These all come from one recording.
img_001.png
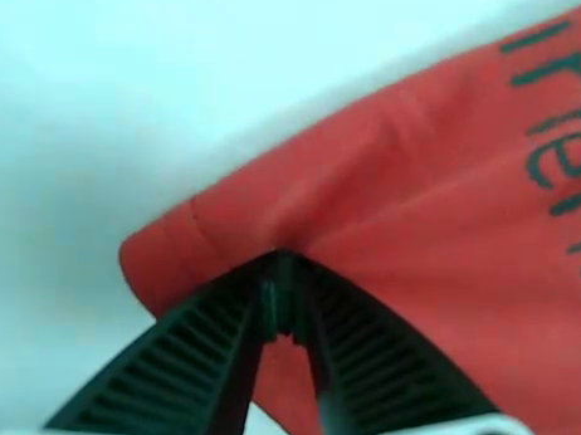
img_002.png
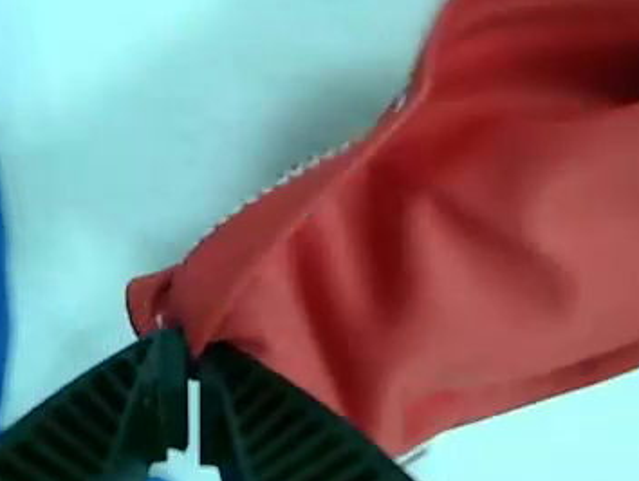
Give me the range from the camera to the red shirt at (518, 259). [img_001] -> Looks like 0.123 m.
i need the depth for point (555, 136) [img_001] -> I'd say 0.104 m.
